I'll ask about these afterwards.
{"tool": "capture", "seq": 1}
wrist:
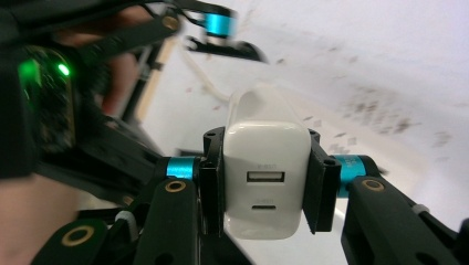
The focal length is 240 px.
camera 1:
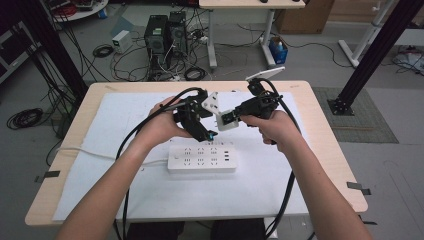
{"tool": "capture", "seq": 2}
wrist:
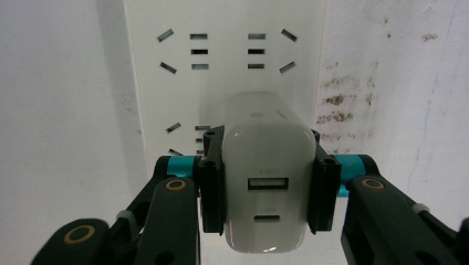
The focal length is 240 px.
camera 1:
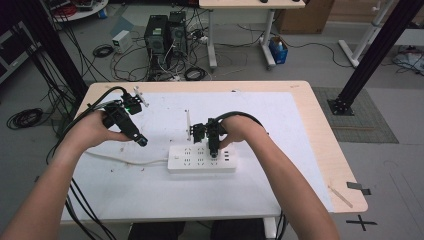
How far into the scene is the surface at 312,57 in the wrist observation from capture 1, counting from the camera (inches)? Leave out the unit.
12.3
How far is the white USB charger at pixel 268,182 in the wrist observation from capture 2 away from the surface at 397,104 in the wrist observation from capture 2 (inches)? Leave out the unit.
4.4
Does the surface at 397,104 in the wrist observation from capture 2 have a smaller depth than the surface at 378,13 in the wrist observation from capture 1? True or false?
True
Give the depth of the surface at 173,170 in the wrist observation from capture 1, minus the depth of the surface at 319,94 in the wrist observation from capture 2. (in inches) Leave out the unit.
-2.2
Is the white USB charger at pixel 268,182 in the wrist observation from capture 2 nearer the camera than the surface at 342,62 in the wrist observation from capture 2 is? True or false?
True
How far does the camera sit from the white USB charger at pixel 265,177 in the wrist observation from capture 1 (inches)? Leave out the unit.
3.4
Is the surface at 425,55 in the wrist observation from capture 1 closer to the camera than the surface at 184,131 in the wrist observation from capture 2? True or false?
False
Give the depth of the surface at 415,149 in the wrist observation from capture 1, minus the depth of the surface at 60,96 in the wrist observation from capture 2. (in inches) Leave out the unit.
3.6
